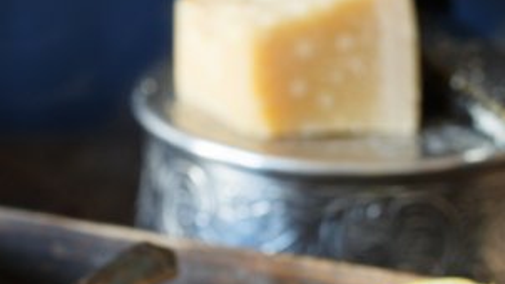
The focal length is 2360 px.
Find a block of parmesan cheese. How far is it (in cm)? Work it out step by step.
Location: (301, 32)
Endpoints: (174, 24), (417, 40)
Size in the image = sqrt((417 - 174)^2 + (40 - 24)^2) = 244 px
Actual size ≈ 9.6 cm
Depth = focal length * actual size / size in the image = 2360 * 9.6 / 244 = 92.9 cm
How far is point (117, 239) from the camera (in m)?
0.803
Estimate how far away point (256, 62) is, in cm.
92.2
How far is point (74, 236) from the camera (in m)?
0.812
